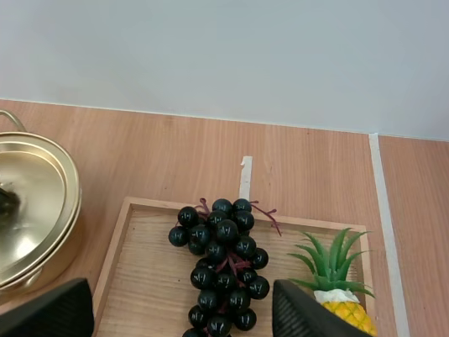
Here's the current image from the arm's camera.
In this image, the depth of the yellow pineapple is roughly 28.2 centimeters.
